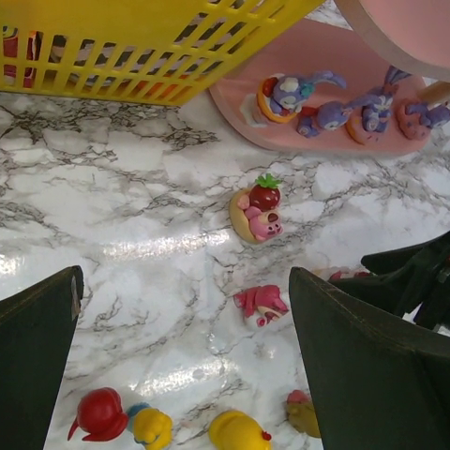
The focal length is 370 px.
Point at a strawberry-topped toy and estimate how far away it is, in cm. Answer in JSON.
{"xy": [255, 216], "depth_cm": 38.2}
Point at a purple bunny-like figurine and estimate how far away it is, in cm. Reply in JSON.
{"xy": [325, 117], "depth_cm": 39.9}
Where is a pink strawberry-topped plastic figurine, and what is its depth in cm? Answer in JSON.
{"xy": [261, 302], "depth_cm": 35.8}
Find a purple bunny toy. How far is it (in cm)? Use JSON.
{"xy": [292, 89], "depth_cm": 33.7}
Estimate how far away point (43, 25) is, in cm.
22.3
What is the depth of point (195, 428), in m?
0.348
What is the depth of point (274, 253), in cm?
42.4
